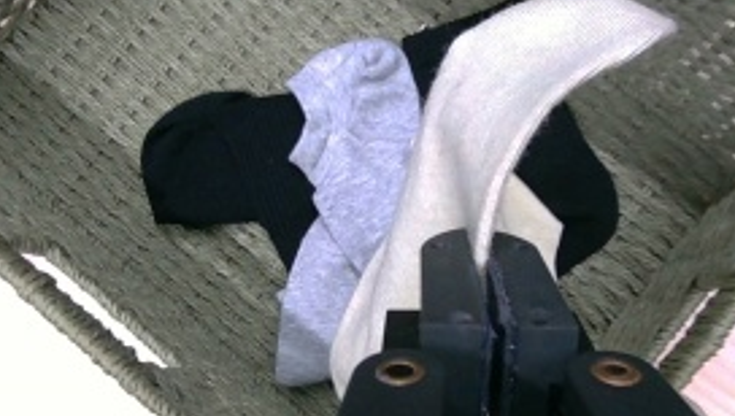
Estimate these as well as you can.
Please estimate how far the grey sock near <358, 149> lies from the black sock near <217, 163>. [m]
I'd say 0.078 m.
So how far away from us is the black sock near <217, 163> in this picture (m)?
Roughly 0.327 m from the viewpoint.
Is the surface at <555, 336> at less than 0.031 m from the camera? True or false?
False.
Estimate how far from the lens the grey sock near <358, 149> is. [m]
0.309 m or so.
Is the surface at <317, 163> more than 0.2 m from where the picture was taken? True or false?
True.
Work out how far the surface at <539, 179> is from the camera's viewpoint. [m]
The surface at <539, 179> sits about 0.303 m away.
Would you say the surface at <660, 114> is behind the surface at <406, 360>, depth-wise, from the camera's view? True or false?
True.
